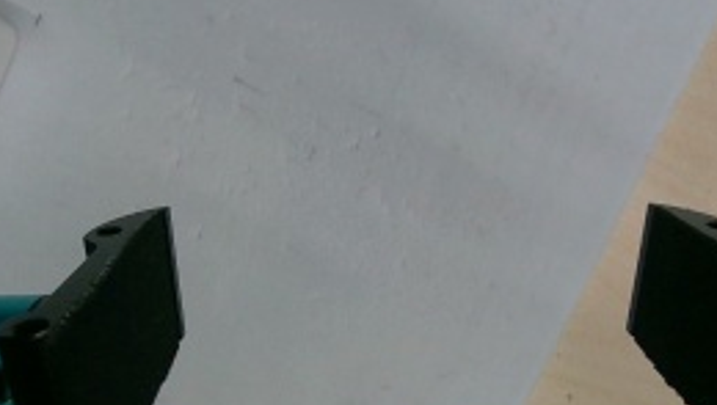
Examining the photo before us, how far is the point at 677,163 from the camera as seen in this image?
0.297 metres

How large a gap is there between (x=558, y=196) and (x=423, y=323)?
0.282ft

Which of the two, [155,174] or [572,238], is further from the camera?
[572,238]

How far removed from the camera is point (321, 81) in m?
0.266

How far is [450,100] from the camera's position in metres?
0.272

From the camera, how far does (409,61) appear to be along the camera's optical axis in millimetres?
270

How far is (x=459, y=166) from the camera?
274mm

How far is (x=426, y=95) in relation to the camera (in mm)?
271

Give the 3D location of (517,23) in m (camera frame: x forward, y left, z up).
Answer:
(0.275, -0.071, 0.080)

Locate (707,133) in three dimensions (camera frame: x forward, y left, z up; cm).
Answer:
(29.8, -17.0, 3.3)

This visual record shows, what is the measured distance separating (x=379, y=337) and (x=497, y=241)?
0.071m

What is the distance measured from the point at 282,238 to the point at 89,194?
0.086 metres

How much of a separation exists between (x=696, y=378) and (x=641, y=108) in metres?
0.218

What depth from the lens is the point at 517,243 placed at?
0.916ft

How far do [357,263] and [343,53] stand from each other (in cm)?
9.3

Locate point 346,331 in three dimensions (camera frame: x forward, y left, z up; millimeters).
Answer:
(271, 6, -59)

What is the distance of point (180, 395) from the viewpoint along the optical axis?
0.867ft

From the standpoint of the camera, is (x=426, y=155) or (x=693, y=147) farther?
(x=693, y=147)

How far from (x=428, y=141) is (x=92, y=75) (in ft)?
0.487

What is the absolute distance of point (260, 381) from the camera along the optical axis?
0.268m

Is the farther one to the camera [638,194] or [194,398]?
[638,194]
